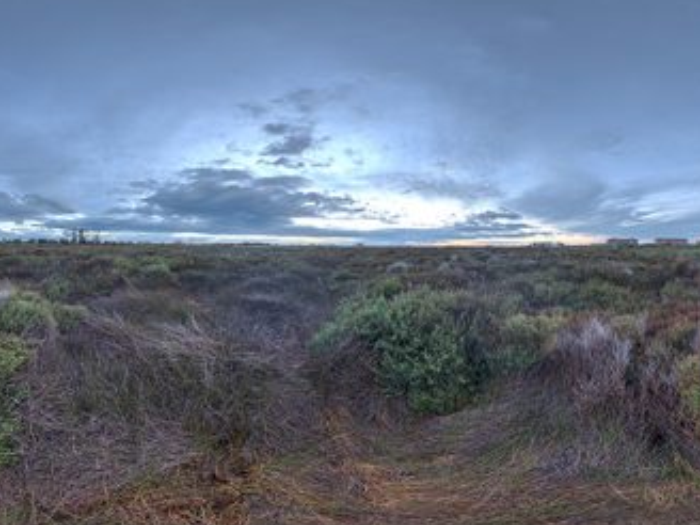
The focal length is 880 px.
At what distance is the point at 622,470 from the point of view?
6145 mm

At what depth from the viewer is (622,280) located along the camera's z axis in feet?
66.6

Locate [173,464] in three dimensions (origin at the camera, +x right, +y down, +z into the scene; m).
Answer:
(-1.22, 1.39, 6.05)

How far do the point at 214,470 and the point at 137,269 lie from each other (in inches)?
670

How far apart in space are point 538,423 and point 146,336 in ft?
11.1

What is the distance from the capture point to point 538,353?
7952mm

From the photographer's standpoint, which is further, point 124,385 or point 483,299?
point 483,299

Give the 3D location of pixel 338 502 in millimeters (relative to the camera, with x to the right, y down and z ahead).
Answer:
(-79, 1579, 5812)

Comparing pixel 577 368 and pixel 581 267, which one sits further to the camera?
pixel 581 267

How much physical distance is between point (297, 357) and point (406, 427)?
1.36 metres

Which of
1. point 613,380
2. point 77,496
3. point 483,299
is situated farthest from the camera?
point 483,299

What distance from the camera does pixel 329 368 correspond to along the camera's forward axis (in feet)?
27.3

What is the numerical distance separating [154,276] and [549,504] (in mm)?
16269

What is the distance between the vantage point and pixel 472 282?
59.7 ft

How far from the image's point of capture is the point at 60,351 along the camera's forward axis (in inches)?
288

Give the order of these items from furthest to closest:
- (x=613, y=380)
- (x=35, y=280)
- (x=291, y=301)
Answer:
(x=35, y=280) → (x=291, y=301) → (x=613, y=380)

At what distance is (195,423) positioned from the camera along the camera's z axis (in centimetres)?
675

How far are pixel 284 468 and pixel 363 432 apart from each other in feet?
4.13

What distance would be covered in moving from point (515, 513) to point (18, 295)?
22.9ft

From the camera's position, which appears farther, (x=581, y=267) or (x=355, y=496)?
(x=581, y=267)

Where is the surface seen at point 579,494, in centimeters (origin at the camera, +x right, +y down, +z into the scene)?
(152, 154, 592)

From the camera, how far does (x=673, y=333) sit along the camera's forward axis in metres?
7.63

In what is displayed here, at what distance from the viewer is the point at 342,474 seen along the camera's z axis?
6.34 metres
